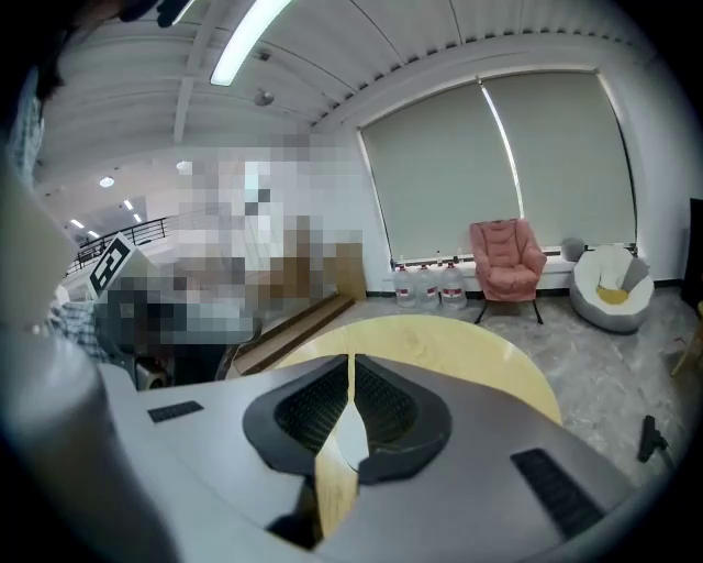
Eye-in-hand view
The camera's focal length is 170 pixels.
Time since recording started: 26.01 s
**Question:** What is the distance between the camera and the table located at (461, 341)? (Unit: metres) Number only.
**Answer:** 0.33

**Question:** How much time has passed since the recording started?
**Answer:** 26.01 s have passed since the recording started.

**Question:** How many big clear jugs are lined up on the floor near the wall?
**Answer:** There are three big clear jugs.

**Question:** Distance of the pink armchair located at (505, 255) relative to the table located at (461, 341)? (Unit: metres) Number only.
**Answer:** 1.59

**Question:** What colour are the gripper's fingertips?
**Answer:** Black

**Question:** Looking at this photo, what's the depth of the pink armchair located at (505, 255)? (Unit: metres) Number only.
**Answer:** 1.26

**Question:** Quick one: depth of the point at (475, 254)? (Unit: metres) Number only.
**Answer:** 1.34

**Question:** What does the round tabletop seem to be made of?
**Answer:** It looks like it is made of light-coloured wood.

